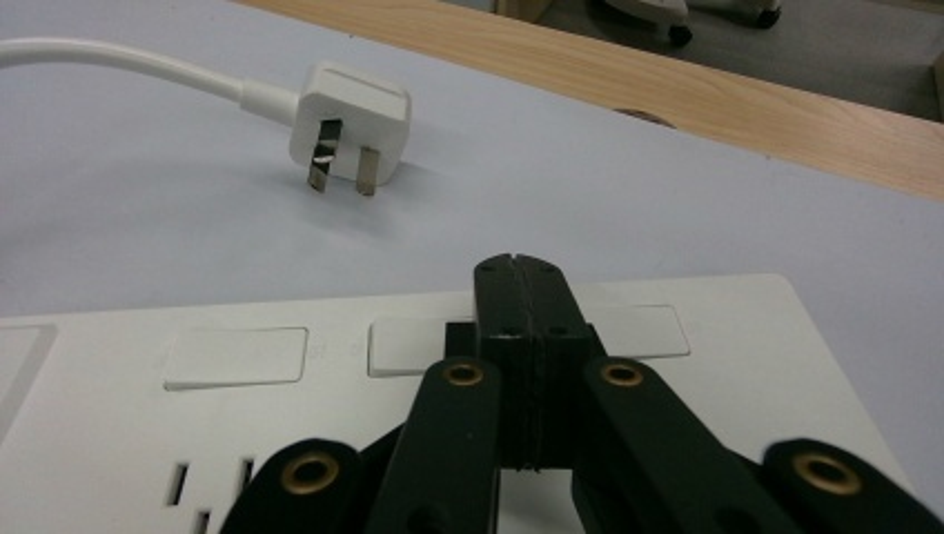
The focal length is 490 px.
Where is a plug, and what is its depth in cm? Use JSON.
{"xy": [352, 114], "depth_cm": 15.3}
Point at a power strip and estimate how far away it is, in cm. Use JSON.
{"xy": [154, 397], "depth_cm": 10.2}
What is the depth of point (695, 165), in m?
0.190
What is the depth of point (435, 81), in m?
0.224
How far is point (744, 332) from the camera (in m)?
0.114
